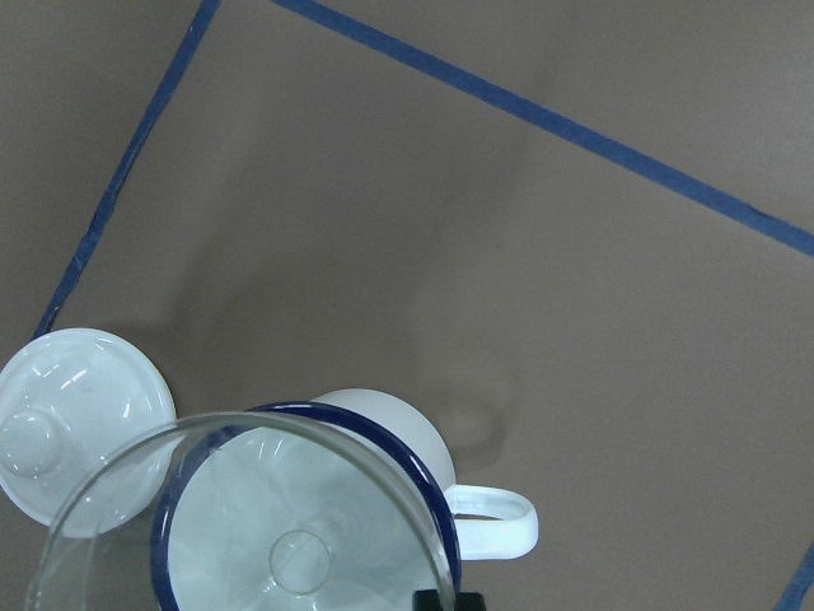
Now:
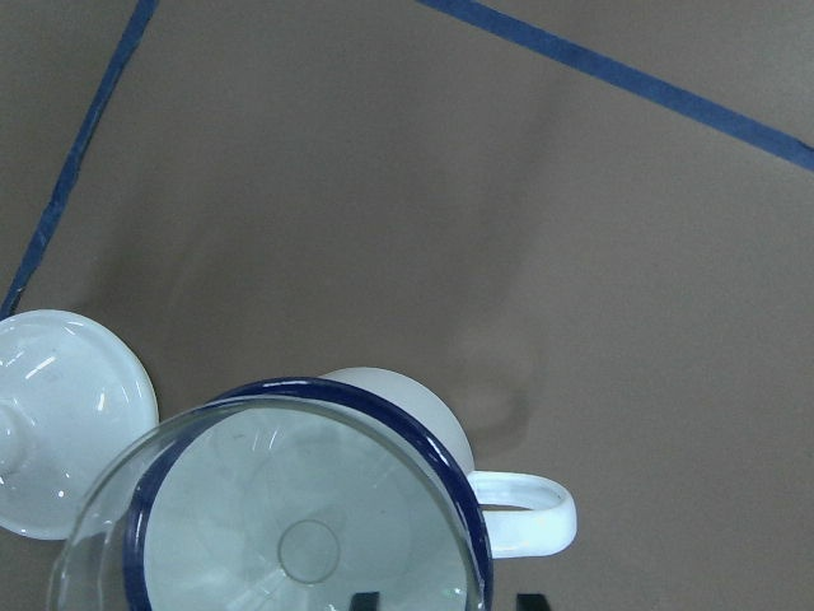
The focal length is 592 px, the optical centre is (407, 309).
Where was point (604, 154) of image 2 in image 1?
[578, 210]
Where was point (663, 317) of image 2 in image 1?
[625, 355]
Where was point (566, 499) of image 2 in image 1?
[530, 511]
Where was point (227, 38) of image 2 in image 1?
[250, 94]
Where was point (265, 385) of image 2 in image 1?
[278, 406]
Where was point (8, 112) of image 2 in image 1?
[52, 150]
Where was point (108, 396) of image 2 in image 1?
[133, 406]
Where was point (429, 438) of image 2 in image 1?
[412, 457]
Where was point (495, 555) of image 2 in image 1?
[466, 558]
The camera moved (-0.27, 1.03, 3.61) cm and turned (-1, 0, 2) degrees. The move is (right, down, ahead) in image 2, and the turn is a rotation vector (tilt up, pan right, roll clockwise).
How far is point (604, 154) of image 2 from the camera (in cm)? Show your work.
Match in image 1: (578, 210)
Lens distortion: small
Corrected for the turn = (578, 210) rotated by (1, 0, -2) degrees = (575, 193)
Parallax in y = 193 - 154 = 39 px
Pixels from centre = 193 - 309 = -116 px
Depth = (focal length × move down - pixels from centre × move ahead) / parallax = (592 × 1.03 - (-116) × 3.61) / 39 = (609.76 - (-418.76)) / 39 = 1028.52 / 39 = 26.4 cm
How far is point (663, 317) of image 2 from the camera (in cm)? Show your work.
Match in image 1: (625, 355)
Lens distortion: small
Corrected for the turn = (625, 355) rotated by (1, 0, -2) degrees = (626, 337)
Parallax in x = 626 - 663 = -37 px
Pixels from centre = 626 - 407 = 219 px
Depth = (focal length × move right - pixels from centre × move ahead) / parallax = (592 × (-0.27) - 219 × 3.61) / (-37) = (-159.84 - 790.59) / (-37) = -950.43 / (-37) = 25.7 cm
